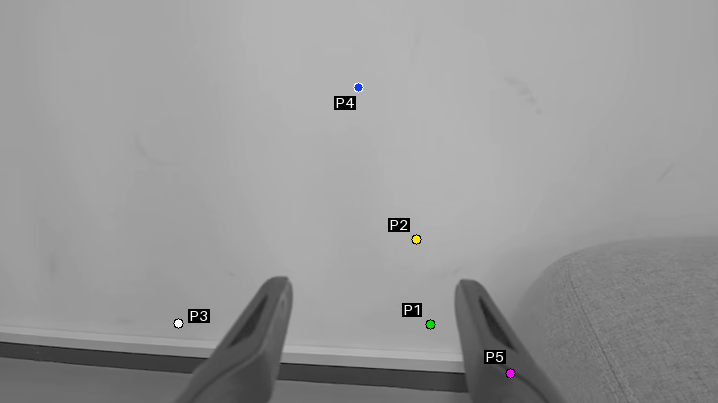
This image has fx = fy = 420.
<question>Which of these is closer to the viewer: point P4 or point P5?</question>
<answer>Point P5</answer>
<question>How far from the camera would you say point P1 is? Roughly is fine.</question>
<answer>548mm</answer>
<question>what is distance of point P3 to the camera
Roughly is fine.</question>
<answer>619mm</answer>
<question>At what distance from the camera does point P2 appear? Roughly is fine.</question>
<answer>501mm</answer>
